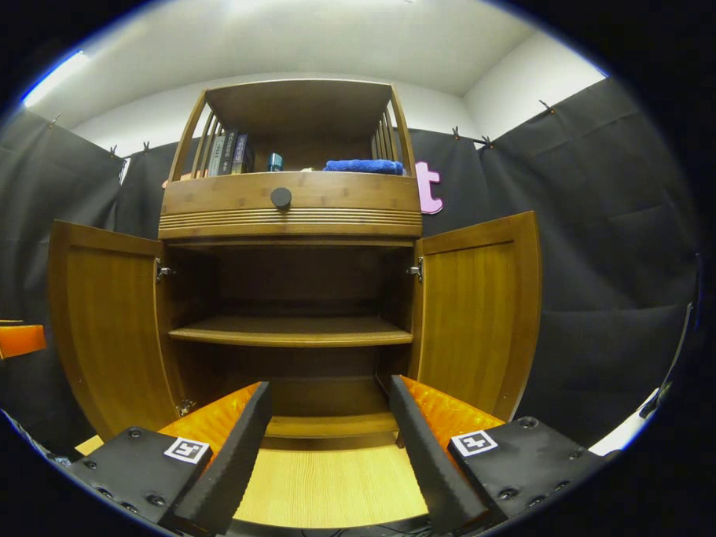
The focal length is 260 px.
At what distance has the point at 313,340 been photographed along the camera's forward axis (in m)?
0.51

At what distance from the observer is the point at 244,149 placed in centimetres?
65.6

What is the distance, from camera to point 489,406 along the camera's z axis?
0.933 feet

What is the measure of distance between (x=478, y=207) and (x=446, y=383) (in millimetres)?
1072

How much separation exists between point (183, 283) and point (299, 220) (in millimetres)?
362

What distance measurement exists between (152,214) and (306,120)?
0.91 metres

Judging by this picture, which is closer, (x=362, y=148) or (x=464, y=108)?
(x=362, y=148)

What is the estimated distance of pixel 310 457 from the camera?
483 millimetres

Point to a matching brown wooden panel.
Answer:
(475, 317)

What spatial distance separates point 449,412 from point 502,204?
136.6 centimetres

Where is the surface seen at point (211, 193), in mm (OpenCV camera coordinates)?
(-302, -186, 442)

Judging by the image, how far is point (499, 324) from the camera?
0.30m

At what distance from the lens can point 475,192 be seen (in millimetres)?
1179

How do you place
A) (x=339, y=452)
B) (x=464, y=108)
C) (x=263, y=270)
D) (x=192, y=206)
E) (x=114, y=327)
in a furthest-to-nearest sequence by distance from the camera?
1. (x=464, y=108)
2. (x=263, y=270)
3. (x=339, y=452)
4. (x=192, y=206)
5. (x=114, y=327)

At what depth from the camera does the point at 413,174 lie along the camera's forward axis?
56.0 centimetres

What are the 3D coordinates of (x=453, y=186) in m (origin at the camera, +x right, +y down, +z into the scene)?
(0.503, -0.472, 1.165)

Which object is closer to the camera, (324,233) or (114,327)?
(114,327)

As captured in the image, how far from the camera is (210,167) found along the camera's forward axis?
0.62 metres

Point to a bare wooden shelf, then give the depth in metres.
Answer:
[290,331], 0.572 metres
